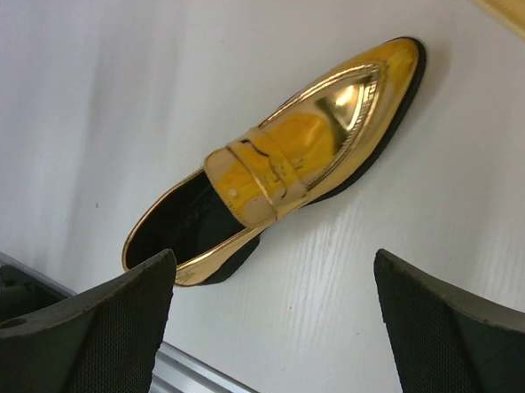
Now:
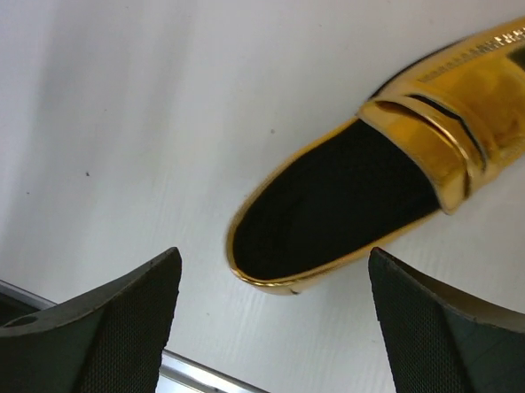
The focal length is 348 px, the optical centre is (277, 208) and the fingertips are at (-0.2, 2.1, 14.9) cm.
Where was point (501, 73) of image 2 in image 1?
[307, 118]
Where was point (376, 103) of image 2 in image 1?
[218, 150]
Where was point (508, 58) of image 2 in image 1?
[314, 105]
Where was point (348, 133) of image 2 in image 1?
[202, 176]
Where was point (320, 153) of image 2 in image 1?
[188, 188]
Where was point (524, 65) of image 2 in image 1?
[324, 110]
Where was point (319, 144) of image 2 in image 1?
[186, 182]
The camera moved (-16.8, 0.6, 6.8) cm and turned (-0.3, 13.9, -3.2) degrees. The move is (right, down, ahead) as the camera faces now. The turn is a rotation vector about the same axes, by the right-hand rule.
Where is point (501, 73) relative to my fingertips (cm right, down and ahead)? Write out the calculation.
Match in image 1: (307, 118)
Lens distortion: small
Corrected for the turn = (307, 118) rotated by (0.3, -13.9, 3.2) degrees = (227, 115)
Parallax in x = 227 - 501 = -274 px
Pixels from centre = 227 - 277 = -50 px
Depth = (focal length × move right - pixels from centre × move ahead) / parallax = (348 × (-16.8) - (-50) × 6.8) / (-274) = (-5846.4 - (-340)) / (-274) = -5506.4 / (-274) = 20.1 cm
Right of the camera ≈ 13.1 cm
Down from the camera ≈ -7.9 cm
From the fingertips = (right, down, depth) - fingertips = (13.1, -7.9, 20.1) - (-0.2, 2.1, 14.9) = (13.3, -10.0, 5.2) cm
Between the fingers? no
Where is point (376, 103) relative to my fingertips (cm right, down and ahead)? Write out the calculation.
Match in image 1: (218, 150)
Lens distortion: small
Corrected for the turn = (218, 150) rotated by (0.3, -13.9, 3.2) degrees = (129, 138)
Parallax in x = 129 - 376 = -247 px
Pixels from centre = 129 - 277 = -148 px
Depth = (focal length × move right - pixels from centre × move ahead) / parallax = (348 × (-16.8) - (-148) × 6.8) / (-247) = (-5846.4 - (-1006.4)) / (-247) = -4840 / (-247) = 19.6 cm
Right of the camera = (x - centre x) × depth / focal length = (376 - 277) × 19.6 / 348 = 5.6 cm
Down from the camera = (y - centre y) × depth / focal length = (103 - 208) × 19.6 / 348 = -5.9 cm
From the fingertips = (right, down, depth) - fingertips = (5.6, -5.9, 19.6) - (-0.2, 2.1, 14.9) = (5.8, -8.0, 4.7) cm
Between the fingers? no
